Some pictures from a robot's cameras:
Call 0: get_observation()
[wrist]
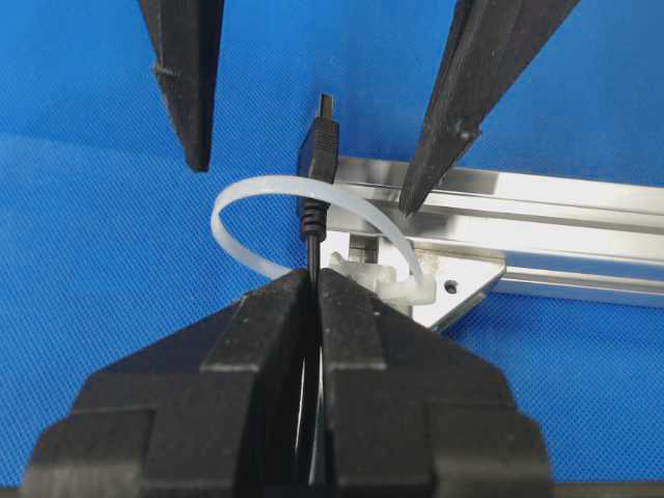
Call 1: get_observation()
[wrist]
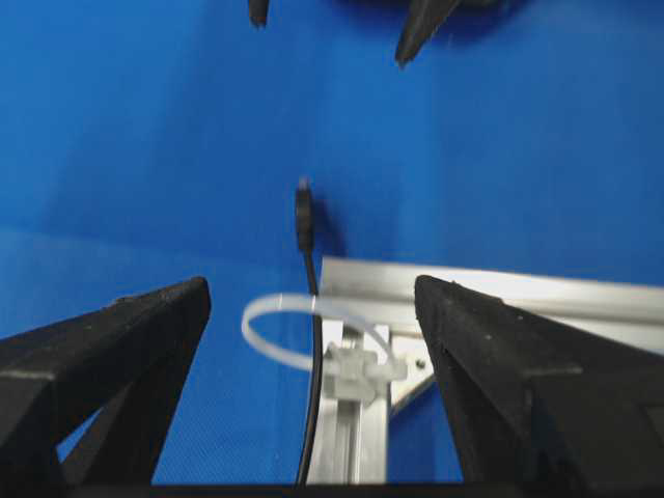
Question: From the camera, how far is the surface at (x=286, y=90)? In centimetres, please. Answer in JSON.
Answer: {"estimate_cm": 36.9}

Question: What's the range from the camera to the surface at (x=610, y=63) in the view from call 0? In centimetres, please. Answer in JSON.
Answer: {"estimate_cm": 28.9}

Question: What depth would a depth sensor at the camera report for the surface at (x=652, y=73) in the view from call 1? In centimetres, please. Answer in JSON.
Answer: {"estimate_cm": 39.8}

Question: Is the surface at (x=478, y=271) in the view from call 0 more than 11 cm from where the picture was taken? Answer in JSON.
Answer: {"estimate": true}

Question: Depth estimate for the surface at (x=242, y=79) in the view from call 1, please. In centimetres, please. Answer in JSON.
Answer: {"estimate_cm": 37.2}

